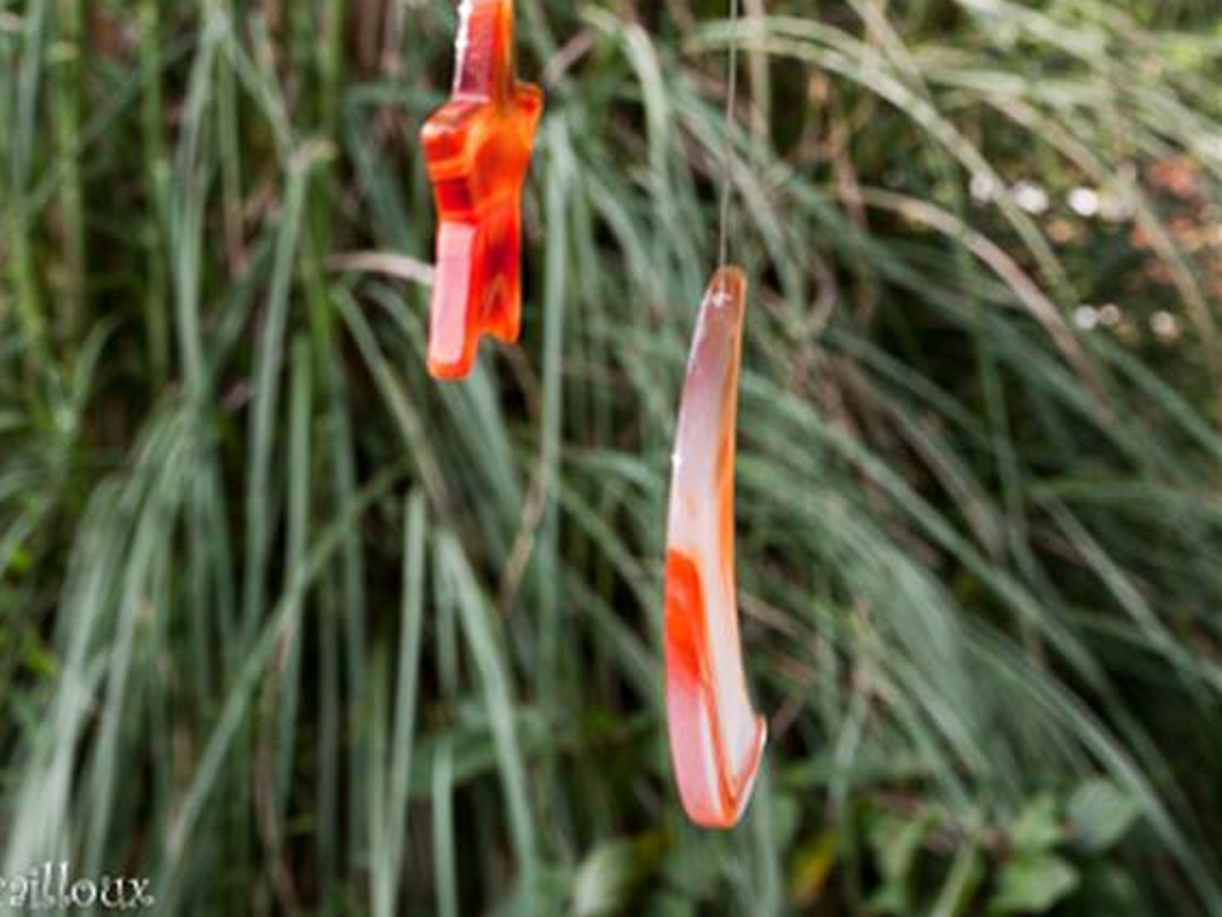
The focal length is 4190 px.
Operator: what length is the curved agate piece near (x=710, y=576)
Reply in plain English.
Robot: 2.3 inches.
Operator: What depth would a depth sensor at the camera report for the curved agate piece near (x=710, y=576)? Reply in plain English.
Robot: The depth is 17.3 inches.
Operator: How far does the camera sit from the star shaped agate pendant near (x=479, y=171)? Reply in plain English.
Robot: About 17.4 inches.
